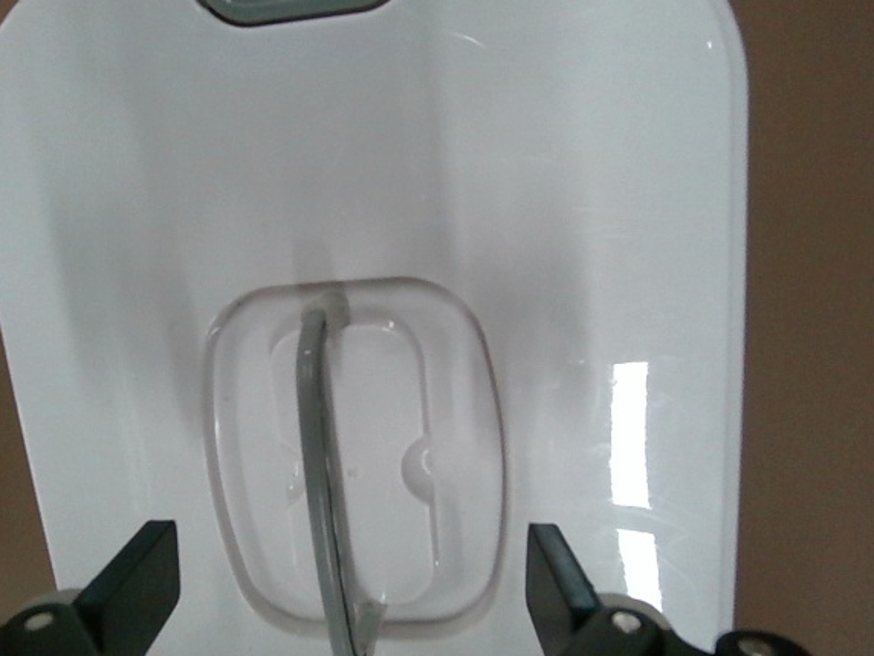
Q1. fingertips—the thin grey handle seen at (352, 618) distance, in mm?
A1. 22 mm.

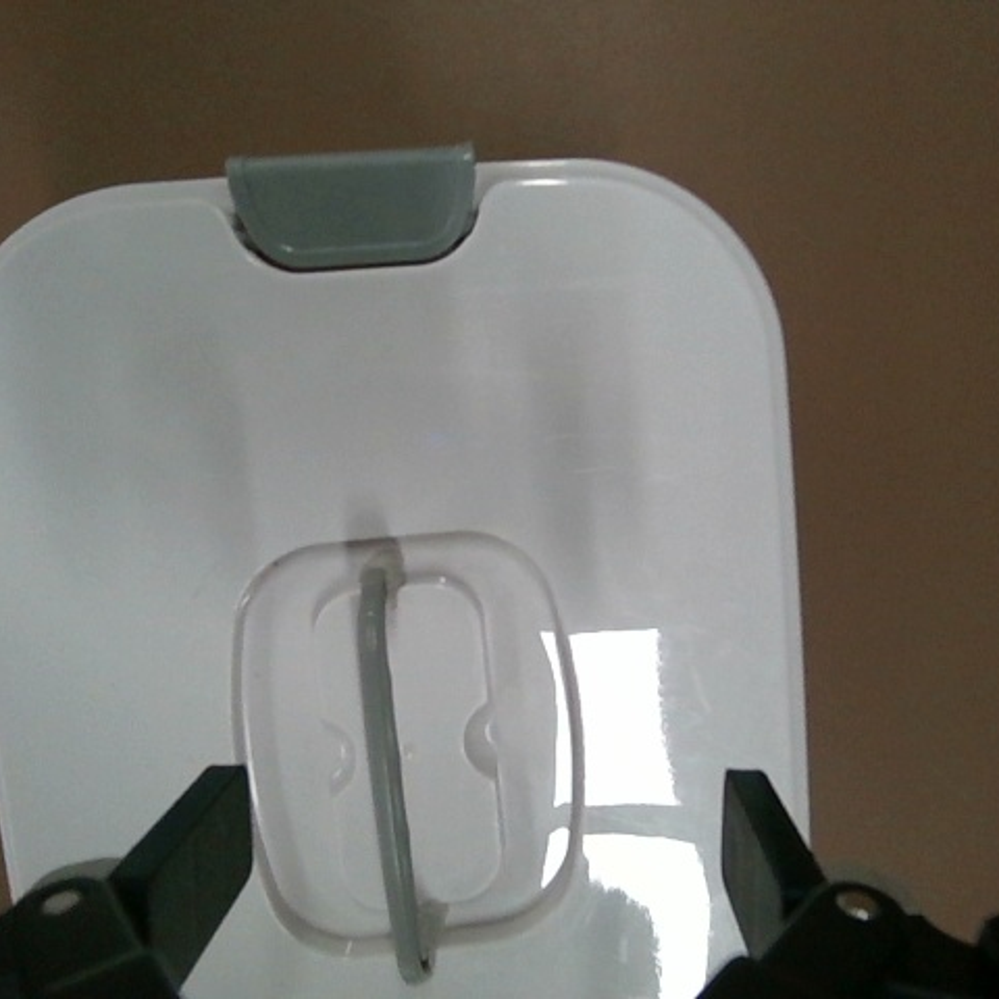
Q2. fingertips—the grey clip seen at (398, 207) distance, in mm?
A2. 150 mm.

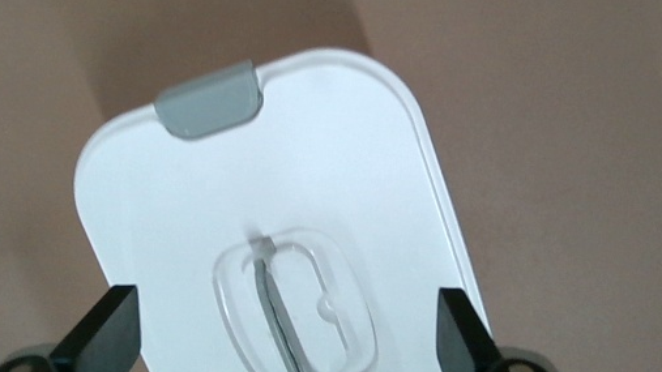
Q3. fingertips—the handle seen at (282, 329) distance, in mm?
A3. 172 mm.

